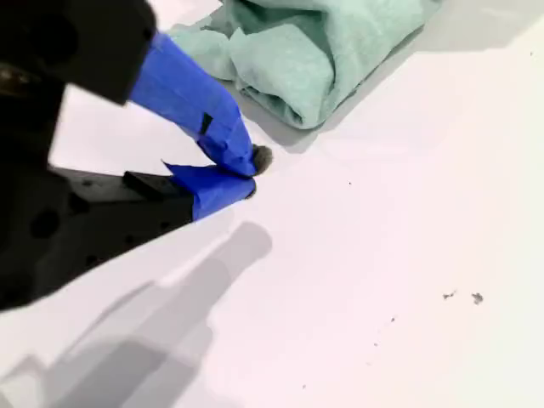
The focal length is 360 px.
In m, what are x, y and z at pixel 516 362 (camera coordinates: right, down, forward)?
(0.059, 0.048, 0.098)

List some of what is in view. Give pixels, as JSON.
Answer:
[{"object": "t-shirt", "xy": [314, 51]}]

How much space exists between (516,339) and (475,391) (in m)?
0.019

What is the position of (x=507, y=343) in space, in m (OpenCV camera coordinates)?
(0.059, 0.044, 0.102)

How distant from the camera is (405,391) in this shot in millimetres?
101

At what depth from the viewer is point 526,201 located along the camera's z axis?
12.6 cm

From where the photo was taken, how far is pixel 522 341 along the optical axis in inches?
3.99

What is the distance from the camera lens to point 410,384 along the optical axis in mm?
102

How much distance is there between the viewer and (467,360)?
0.333 ft

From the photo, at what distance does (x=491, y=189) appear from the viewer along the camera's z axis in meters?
0.131

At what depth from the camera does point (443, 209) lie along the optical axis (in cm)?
13.2

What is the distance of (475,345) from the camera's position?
104 millimetres
